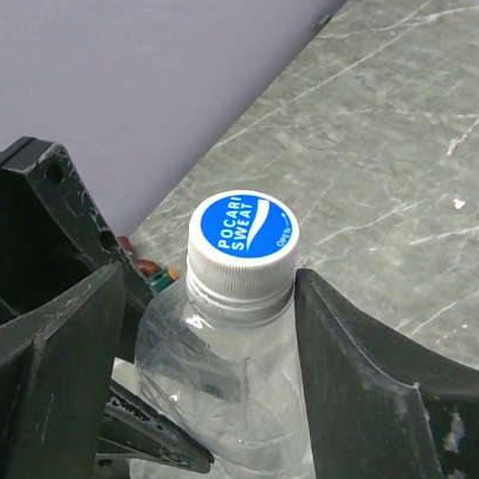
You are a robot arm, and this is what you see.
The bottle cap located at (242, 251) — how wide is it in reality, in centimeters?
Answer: 2.9
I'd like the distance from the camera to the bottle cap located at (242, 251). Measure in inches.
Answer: 5.3
